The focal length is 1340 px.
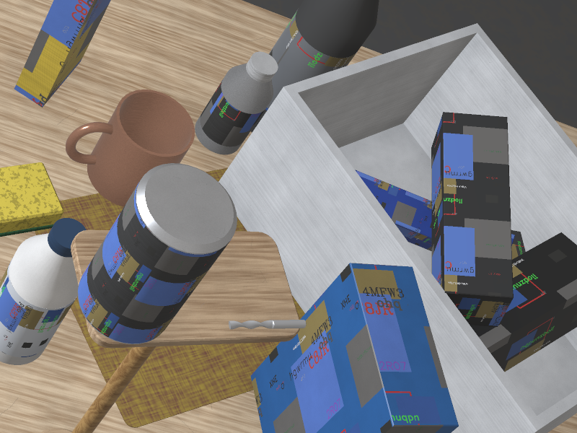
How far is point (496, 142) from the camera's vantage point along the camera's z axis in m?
1.309

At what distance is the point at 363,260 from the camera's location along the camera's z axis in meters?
1.283

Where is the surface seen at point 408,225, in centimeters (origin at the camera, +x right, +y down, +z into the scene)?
(12.1, 0.9, 135.3)

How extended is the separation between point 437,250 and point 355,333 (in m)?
0.197

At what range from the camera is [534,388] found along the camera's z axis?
56.91 inches

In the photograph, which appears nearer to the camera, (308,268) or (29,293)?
(29,293)

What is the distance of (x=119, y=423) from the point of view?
1.207 m

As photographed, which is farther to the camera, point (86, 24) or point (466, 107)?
point (466, 107)

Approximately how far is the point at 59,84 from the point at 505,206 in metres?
0.473

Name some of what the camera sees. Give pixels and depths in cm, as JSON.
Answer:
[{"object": "can", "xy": [156, 252], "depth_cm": 80.5}, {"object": "bottle", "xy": [236, 105], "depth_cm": 138.3}]

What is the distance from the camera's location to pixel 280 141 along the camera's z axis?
131.7 cm

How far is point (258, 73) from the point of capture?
1.361m

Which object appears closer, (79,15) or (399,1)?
(79,15)

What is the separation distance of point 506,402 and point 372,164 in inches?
16.16

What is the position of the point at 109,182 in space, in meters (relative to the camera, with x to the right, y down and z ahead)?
(-0.177, -0.034, 1.324)

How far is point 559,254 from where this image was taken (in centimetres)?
139.3

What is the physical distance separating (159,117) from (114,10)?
20.4 cm

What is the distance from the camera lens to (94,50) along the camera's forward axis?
1449mm
